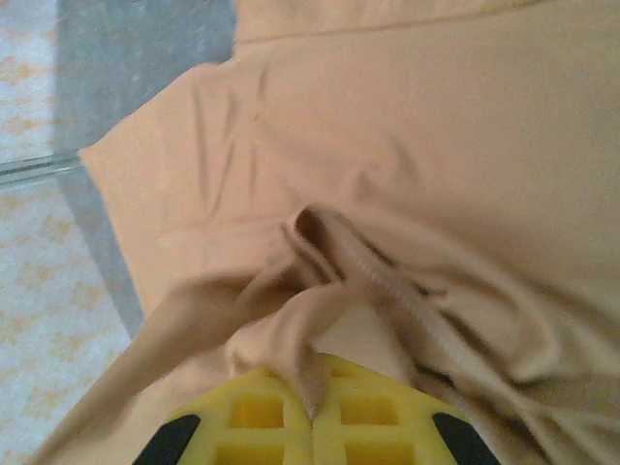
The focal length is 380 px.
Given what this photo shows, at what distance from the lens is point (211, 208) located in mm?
275

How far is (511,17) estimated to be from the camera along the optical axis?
0.342 feet

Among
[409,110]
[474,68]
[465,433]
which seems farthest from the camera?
[409,110]

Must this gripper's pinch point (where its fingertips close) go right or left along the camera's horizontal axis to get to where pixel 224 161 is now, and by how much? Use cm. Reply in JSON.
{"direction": "left", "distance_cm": 5.8}

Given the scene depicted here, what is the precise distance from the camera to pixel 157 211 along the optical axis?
1.178 feet

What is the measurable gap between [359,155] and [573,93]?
0.254 ft

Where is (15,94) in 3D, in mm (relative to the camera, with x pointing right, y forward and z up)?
(-416, 522, 188)

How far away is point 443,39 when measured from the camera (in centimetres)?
11.9

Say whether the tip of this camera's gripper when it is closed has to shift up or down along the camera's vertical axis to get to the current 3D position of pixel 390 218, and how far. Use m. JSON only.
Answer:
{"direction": "up", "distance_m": 0.040}

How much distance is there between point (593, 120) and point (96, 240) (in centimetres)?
68.3

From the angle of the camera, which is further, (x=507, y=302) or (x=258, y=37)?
(x=258, y=37)

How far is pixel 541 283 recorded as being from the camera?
121mm

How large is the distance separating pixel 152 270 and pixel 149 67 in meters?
0.242

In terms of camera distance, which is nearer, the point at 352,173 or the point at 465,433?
the point at 465,433

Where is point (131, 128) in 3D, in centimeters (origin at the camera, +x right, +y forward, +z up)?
(-16.2, 33.4, 9.0)

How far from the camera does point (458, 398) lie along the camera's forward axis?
0.153 m

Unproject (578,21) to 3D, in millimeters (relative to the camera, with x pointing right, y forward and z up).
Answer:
(66, 94, 52)

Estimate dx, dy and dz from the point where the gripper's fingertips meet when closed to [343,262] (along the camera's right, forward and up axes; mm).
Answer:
(13, 86, 20)

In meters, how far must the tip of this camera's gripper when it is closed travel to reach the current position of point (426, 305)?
0.073

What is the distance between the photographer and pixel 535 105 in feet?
0.350

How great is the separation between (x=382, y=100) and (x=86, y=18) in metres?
0.327

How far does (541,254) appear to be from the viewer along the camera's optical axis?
0.386 feet

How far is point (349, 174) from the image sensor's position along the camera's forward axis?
0.166 meters

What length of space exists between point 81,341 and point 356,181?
72.9 cm

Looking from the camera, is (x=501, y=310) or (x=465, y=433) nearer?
(x=465, y=433)

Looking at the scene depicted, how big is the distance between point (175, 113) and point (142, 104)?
0.064 m

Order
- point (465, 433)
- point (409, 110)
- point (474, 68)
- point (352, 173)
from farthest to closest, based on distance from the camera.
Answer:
point (352, 173) > point (409, 110) > point (474, 68) > point (465, 433)
